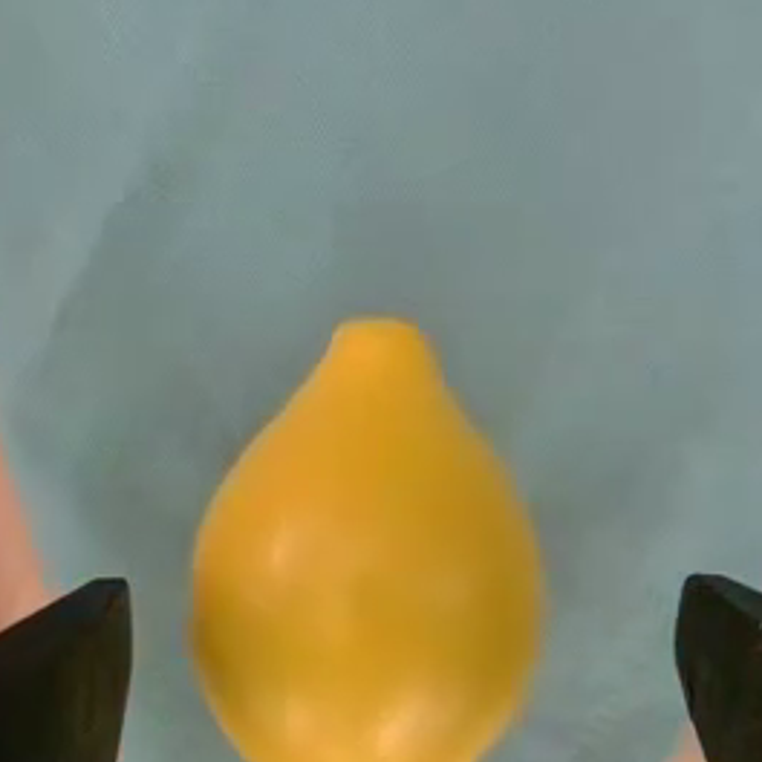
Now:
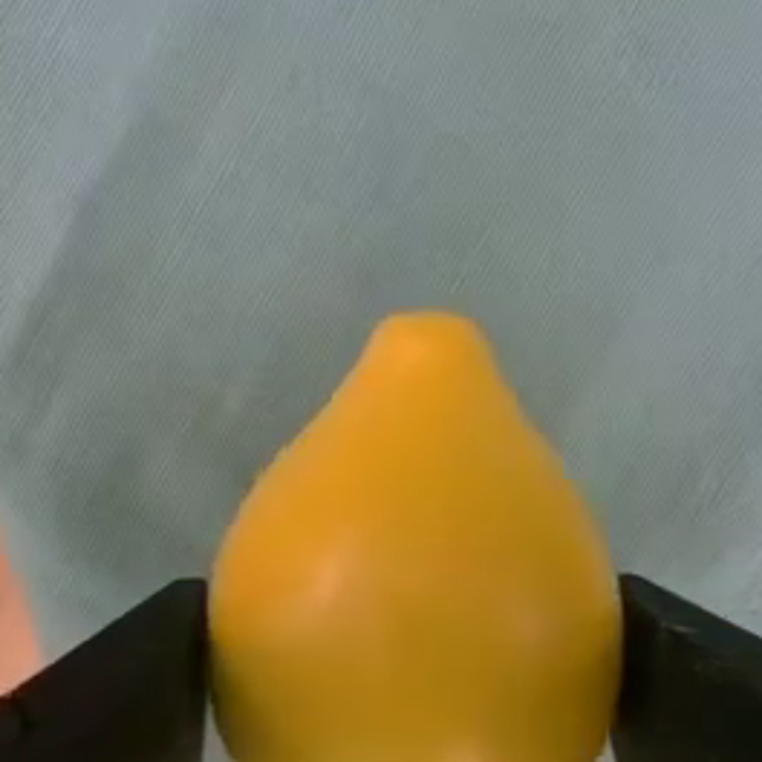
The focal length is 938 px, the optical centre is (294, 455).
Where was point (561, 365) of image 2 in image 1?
[510, 371]
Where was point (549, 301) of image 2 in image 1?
[499, 316]
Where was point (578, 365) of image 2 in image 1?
[525, 371]
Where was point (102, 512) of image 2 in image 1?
[112, 497]
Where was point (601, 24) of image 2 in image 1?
[539, 82]
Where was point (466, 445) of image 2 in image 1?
[413, 426]
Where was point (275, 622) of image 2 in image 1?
[251, 571]
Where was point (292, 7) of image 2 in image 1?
[279, 69]
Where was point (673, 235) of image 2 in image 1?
[606, 259]
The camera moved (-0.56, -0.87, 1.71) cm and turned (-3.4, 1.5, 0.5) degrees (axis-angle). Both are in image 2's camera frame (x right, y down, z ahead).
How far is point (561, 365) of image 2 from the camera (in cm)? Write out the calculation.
In image 1: (510, 371)
Lens distortion: small
Corrected for the turn = (510, 371) rotated by (3.4, -1.5, -0.5) degrees = (485, 313)
Disparity in x = 485 - 561 = -76 px
Pixels from centre = 485 - 294 = 191 px
Depth = (focal length * move right - pixels from centre * move ahead) / disparity = (938 * (-0.56) - 191 * 1.71) / (-76) = (-525.28 - 326.61) / (-76) = -851.89 / (-76) = 11.2 cm
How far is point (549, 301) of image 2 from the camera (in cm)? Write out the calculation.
In image 1: (499, 316)
Lens distortion: small
Corrected for the turn = (499, 316) rotated by (3.4, -1.5, -0.5) degrees = (474, 258)
Disparity in x = 474 - 549 = -75 px
Pixels from centre = 474 - 294 = 180 px
Depth = (focal length * move right - pixels from centre * move ahead) / disparity = (938 * (-0.56) - 180 * 1.71) / (-75) = (-525.28 - 307.8) / (-75) = -833.08 / (-75) = 11.1 cm
